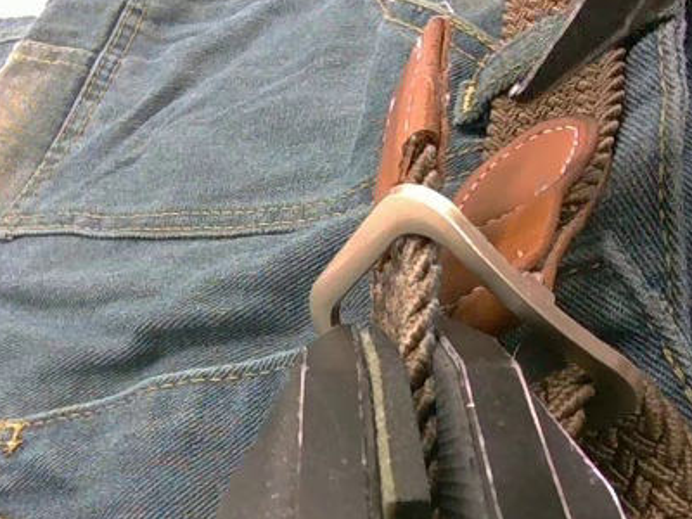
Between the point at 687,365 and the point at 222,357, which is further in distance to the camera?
the point at 222,357

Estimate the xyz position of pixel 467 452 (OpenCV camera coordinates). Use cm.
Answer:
(1.2, 1.8, 6.4)

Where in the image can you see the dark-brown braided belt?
(576,419)

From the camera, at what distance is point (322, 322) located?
116mm

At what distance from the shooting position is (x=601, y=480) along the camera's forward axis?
0.206 ft

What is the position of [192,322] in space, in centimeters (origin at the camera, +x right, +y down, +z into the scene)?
(-3.9, 1.6, 17.4)

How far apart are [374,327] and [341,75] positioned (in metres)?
0.17

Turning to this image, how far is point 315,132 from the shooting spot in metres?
0.22

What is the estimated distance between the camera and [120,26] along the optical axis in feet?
1.04

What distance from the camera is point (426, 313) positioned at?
0.280ft

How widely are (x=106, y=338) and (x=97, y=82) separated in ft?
0.50

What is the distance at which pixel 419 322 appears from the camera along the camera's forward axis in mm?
85

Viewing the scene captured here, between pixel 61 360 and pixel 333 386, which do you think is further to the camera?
pixel 61 360

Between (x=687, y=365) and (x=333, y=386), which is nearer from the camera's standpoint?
(x=333, y=386)

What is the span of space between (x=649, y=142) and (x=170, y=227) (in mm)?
147

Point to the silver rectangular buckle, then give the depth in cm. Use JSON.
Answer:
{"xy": [417, 206], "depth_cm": 9.1}

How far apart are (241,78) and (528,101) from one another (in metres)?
0.16

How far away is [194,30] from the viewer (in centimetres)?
30.8

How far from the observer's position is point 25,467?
0.17m
